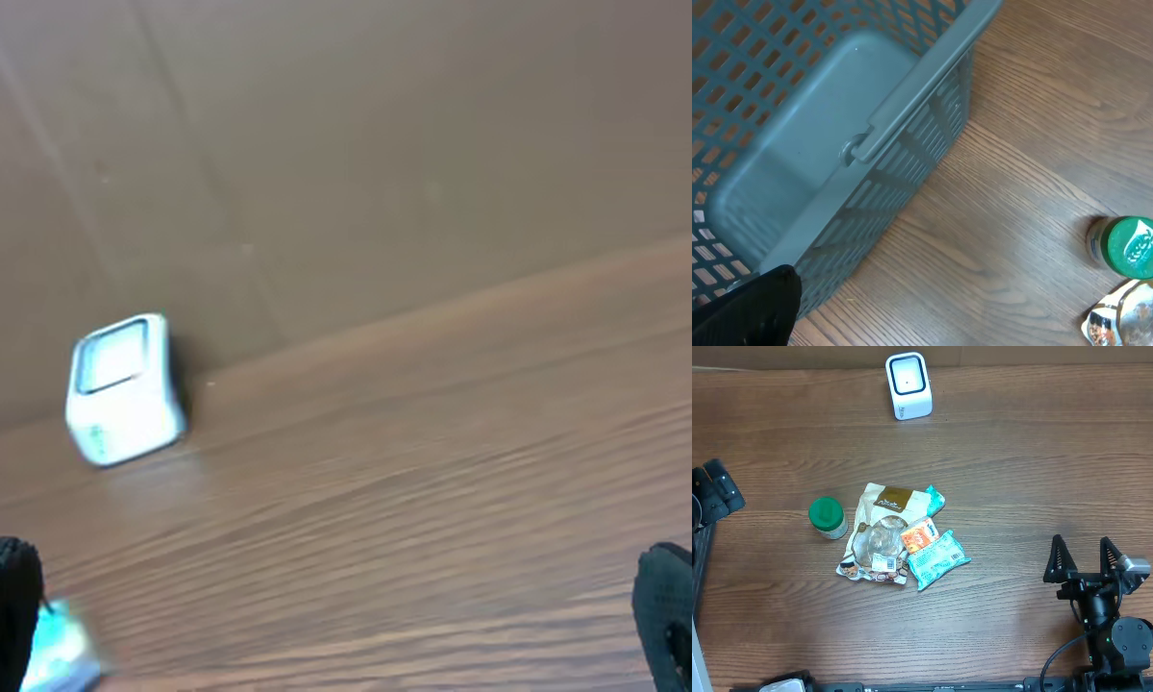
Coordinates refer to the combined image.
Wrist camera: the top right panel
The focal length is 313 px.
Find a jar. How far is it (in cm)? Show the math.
Position in the image: (1136, 246)
Edges: (1129, 216), (1129, 278)
Size in the image = 278 - 216 = 62 px
True size: about 6.3 cm
Depth = focal length * true size / size in the image = 313 * 6.3 / 62 = 31.8 cm
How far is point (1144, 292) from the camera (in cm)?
38.3
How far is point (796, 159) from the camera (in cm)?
42.9
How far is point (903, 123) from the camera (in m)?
0.194
